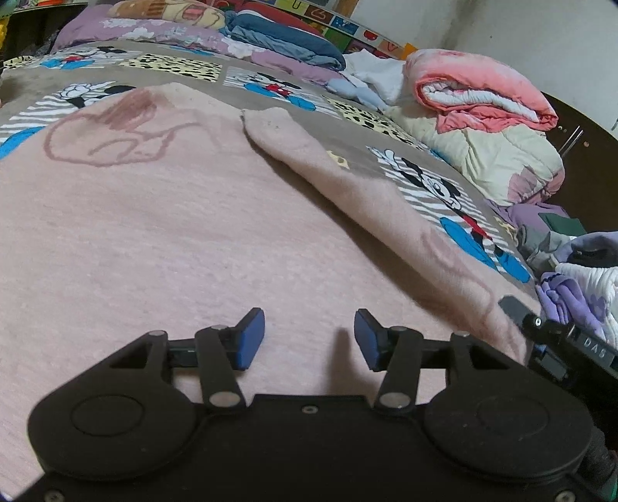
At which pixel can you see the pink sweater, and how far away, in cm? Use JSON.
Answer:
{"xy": [162, 239], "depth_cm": 17.3}

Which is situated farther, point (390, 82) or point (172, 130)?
point (390, 82)

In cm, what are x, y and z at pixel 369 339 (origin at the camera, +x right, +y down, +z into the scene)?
(2.3, 3.6, 11.0)

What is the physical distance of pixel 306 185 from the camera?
292 mm

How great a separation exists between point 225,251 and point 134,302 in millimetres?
72

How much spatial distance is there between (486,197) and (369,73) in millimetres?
854

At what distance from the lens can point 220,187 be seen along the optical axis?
0.234 meters

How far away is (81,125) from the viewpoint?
197 millimetres

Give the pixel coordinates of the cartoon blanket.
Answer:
(390, 133)

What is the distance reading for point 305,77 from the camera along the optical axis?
106.5 centimetres

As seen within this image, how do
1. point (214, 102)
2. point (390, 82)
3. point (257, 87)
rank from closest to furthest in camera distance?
1. point (214, 102)
2. point (257, 87)
3. point (390, 82)

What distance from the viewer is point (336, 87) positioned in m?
0.984

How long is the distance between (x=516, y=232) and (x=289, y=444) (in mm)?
757

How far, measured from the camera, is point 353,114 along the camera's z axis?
75.9 cm

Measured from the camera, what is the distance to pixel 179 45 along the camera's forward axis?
0.838 m

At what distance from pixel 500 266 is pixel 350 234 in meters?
0.293

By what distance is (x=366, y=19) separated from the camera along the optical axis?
1322mm

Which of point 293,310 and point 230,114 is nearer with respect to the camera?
point 293,310

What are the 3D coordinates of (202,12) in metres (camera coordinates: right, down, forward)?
(-0.472, -1.029, 0.871)
